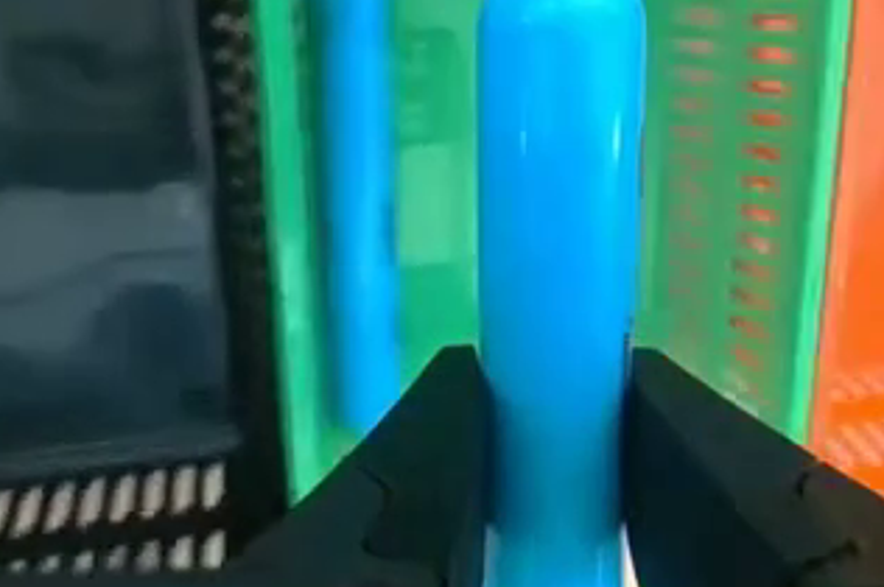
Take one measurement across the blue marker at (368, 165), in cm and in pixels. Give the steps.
Physical size ≈ 1.5 cm
Edges: (324, 167), (394, 165)
Size in pixels = sqrt((394 - 324)^2 + (167 - 165)^2) = 70 px
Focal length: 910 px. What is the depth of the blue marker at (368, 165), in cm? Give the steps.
Depth = focal length * physical size / size in pixels = 910 * 1.5 / 70 = 19.5 cm
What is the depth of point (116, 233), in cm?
20.7
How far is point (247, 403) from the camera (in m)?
0.222
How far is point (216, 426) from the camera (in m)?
0.226
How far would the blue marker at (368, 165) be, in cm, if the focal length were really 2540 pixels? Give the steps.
Depth = focal length * physical size / size in pixels = 2540 * 1.5 / 70 = 54.4 cm
